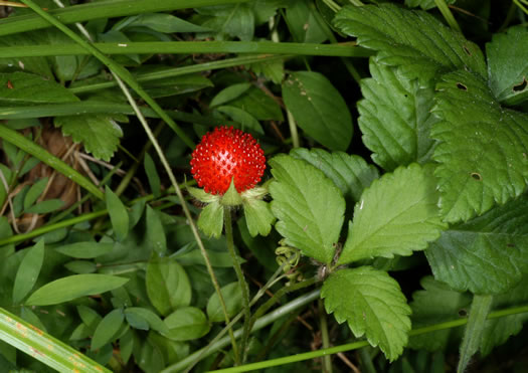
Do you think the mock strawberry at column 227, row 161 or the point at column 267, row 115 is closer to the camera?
the mock strawberry at column 227, row 161

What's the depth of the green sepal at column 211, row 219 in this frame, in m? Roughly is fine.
approximately 0.15 metres

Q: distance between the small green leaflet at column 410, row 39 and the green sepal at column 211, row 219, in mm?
approximately 48 millimetres

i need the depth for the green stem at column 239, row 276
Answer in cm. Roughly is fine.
approximately 16 centimetres

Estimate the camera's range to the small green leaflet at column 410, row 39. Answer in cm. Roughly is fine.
approximately 15 centimetres

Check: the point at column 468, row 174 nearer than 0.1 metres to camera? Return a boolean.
false

